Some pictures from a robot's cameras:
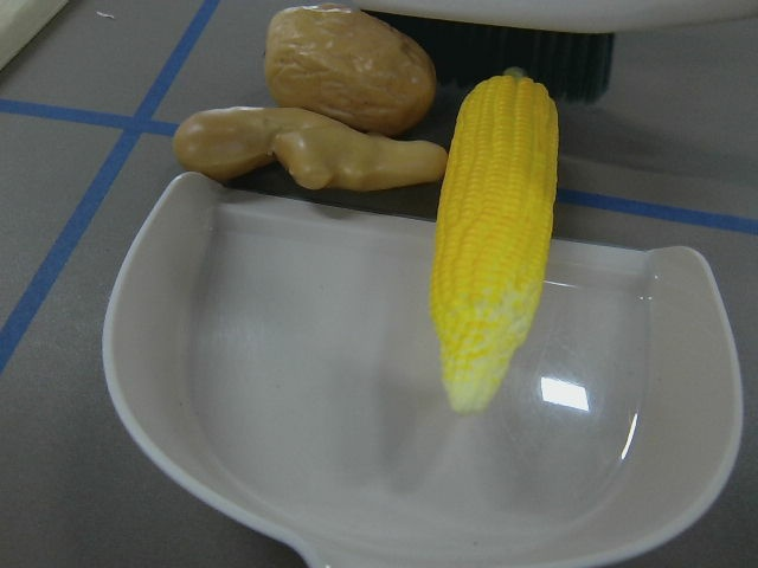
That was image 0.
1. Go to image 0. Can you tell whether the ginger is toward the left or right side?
left
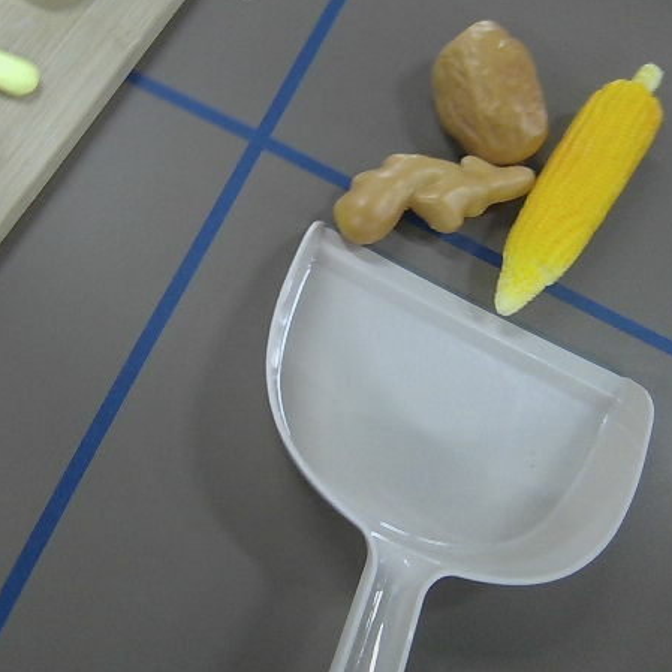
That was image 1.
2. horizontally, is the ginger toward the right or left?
right
